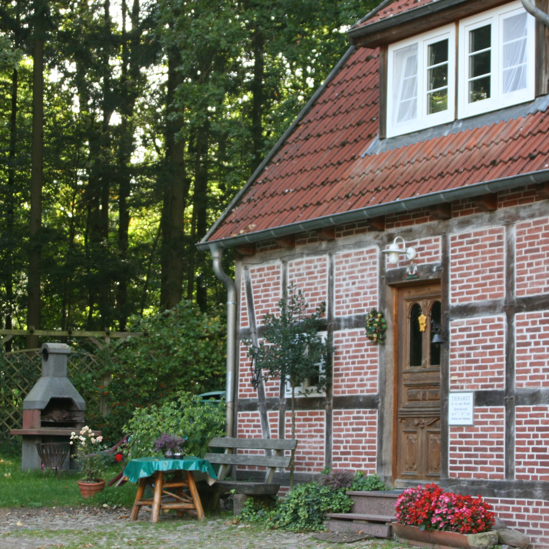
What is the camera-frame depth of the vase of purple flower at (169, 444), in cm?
1125.8
